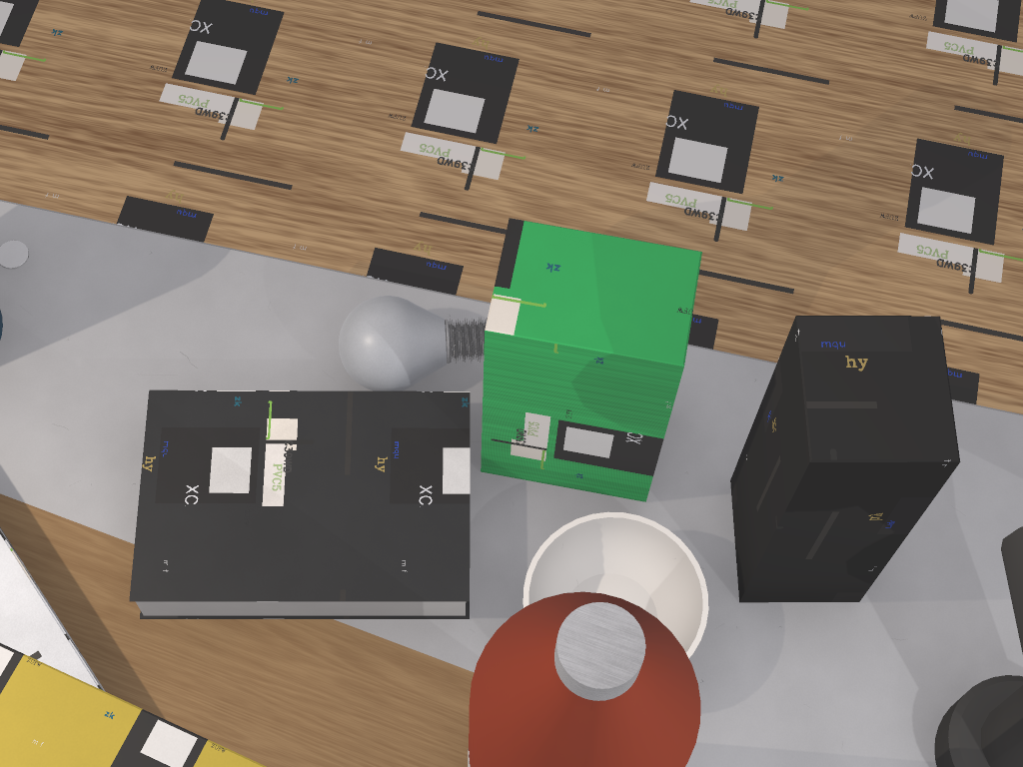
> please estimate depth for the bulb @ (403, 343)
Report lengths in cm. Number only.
89.1
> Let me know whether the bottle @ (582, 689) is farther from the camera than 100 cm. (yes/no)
No.
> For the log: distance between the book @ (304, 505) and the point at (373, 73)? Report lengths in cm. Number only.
104.0
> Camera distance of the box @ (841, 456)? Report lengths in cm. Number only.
70.7
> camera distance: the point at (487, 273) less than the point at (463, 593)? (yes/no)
No.
